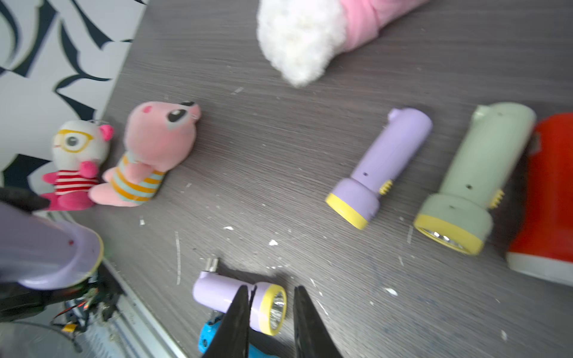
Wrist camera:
what depth is the spot at pixel (451, 343) at
Use cm. Leave out the unit.
Answer:
17.5
Of the spot at pixel (226, 137) and the spot at pixel (335, 167), which sits deeper in the scene?
Answer:
spot at pixel (226, 137)
Looking at this photo, what's the depth of the spot at pixel (290, 260)? Use cm. Leave out the unit.
Answer:
25.1
distance camera the spot at pixel (225, 33)
Use cm. Leave out the unit.
Answer:
39.2
The spot at pixel (446, 148) is how far from the camera? Use cm. Leave out the unit.
Answer:
20.3
Are the camera and the spot at pixel (158, 95) separated by more than 30 centimetres? (yes/no)
Answer:
Yes
What distance separates the spot at pixel (290, 260) from the spot at pixel (451, 343)? Use cm. Leave out the unit.
Answer:
16.0
